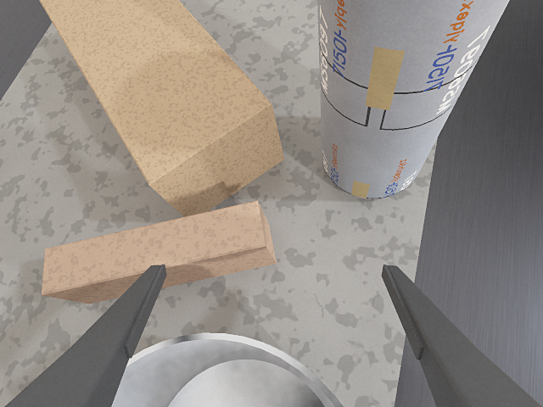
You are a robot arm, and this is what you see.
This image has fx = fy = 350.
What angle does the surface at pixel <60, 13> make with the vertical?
90°.
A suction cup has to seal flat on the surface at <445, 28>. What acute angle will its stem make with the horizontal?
0°.
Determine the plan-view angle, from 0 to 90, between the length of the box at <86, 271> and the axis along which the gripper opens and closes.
11°.
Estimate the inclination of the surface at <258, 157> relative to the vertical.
0°.
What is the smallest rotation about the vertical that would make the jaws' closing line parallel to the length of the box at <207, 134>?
55°.
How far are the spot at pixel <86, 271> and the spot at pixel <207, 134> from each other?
3.2 inches.
